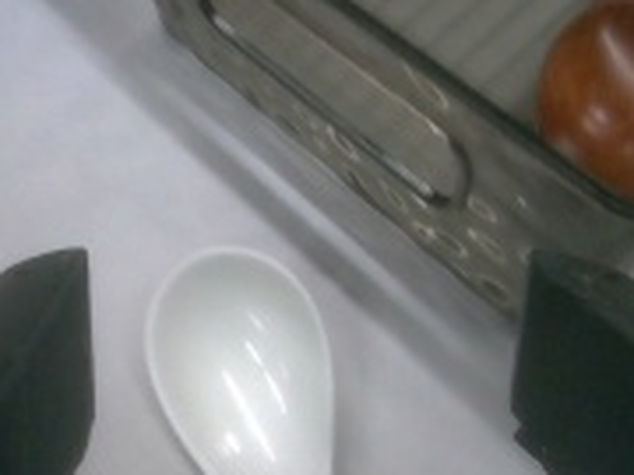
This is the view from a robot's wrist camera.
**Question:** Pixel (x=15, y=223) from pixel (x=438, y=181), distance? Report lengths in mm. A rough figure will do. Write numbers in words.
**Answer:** one hundred twenty-two millimetres

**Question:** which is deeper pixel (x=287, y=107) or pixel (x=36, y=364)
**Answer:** pixel (x=287, y=107)

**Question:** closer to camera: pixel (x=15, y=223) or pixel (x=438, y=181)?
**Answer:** pixel (x=438, y=181)

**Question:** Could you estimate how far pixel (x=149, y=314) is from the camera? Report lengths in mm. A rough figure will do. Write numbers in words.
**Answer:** one hundred seventy-nine millimetres

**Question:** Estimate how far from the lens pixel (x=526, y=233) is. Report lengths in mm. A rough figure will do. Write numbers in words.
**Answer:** one hundred fifty-one millimetres

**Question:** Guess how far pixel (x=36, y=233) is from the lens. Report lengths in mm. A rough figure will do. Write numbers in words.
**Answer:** two hundred eleven millimetres

